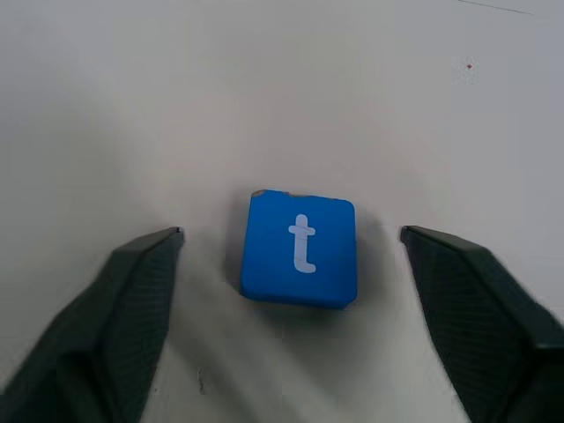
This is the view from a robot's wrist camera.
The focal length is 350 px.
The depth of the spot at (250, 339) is 10 cm.
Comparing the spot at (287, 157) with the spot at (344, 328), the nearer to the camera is the spot at (344, 328).
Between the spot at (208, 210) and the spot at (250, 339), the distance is 4 cm.
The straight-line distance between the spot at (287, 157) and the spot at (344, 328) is 6 cm.
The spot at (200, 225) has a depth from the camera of 11 cm.
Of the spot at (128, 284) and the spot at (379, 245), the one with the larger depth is the spot at (379, 245).
